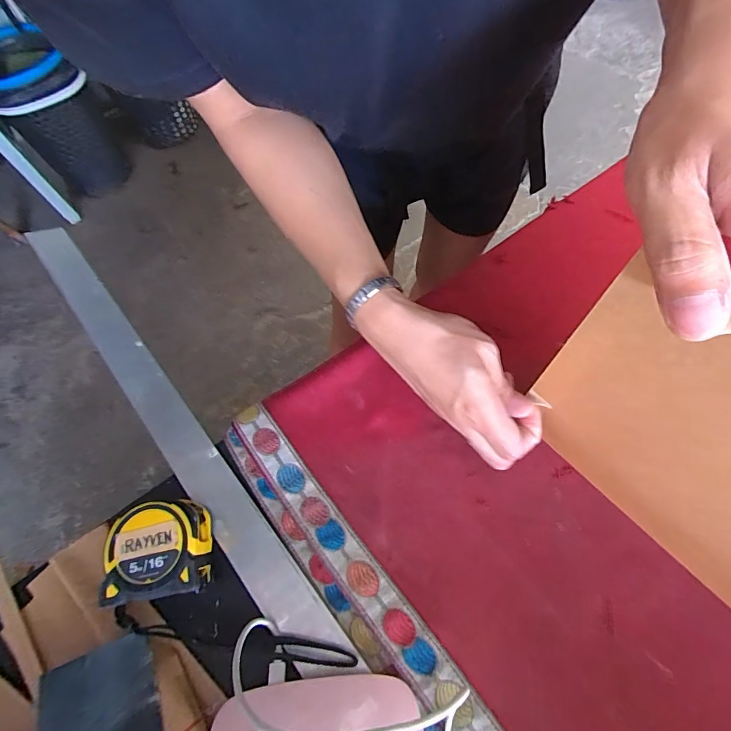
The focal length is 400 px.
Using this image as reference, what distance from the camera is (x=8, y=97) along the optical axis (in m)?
1.330

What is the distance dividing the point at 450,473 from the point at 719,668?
0.202 metres

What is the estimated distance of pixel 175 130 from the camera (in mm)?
1775

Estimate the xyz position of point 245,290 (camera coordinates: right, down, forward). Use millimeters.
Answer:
(-398, -251, 1347)

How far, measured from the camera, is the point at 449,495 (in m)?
0.315

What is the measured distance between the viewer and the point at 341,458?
0.326m

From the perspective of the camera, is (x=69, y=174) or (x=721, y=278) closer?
(x=721, y=278)

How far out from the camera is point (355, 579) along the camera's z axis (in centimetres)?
28.5

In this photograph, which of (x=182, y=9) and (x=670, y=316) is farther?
(x=182, y=9)

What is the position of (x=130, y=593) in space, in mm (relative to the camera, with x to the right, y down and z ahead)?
(-156, 151, 268)

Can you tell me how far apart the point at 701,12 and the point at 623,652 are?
1.144ft

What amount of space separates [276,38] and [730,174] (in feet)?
0.742

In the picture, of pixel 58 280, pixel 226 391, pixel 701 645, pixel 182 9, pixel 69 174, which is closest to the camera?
pixel 182 9

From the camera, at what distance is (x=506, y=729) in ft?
0.816

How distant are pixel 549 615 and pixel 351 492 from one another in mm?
159

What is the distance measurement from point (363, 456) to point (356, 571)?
0.274ft

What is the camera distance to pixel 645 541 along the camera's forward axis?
0.959ft

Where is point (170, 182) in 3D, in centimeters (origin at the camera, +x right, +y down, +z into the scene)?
(-82.4, -77.3, 171.3)

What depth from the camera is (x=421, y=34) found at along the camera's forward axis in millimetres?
244

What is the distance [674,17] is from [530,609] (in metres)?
0.336

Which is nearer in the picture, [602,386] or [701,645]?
[602,386]

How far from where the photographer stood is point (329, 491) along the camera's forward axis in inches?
12.38

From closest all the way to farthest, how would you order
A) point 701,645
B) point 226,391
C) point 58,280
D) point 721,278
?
point 721,278
point 701,645
point 58,280
point 226,391
